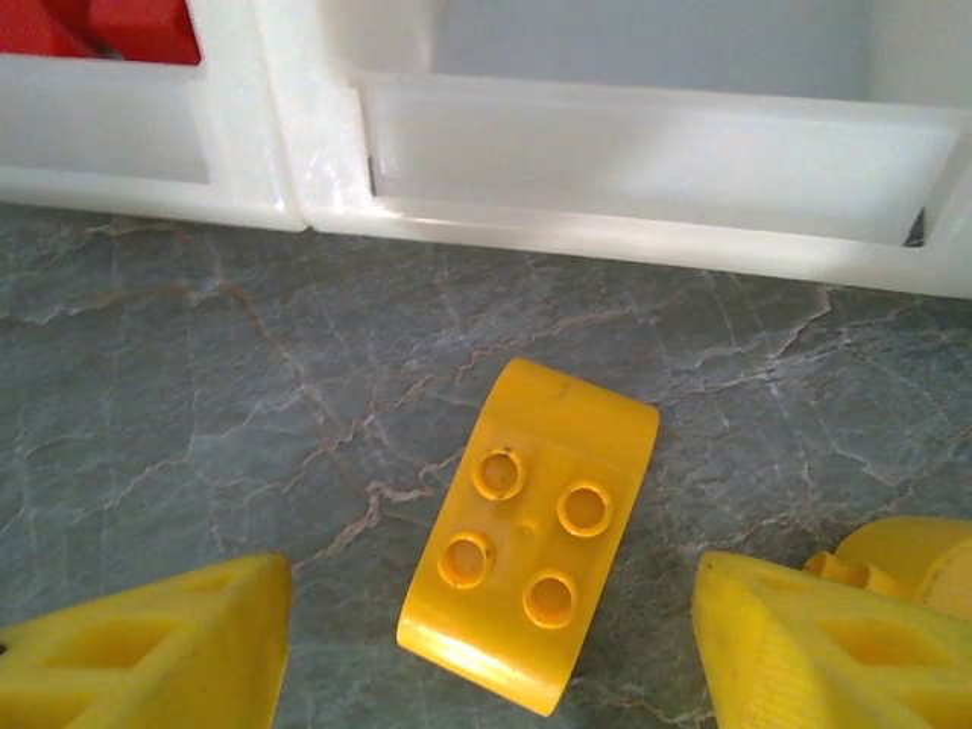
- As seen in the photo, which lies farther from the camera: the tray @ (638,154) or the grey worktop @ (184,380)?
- The grey worktop
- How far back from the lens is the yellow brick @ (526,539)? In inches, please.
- 4.1 inches
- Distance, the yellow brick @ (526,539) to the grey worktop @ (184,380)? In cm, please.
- 9.1 centimeters
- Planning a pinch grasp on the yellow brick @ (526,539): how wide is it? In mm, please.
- 31 millimeters
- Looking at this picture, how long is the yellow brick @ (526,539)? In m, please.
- 0.058 meters
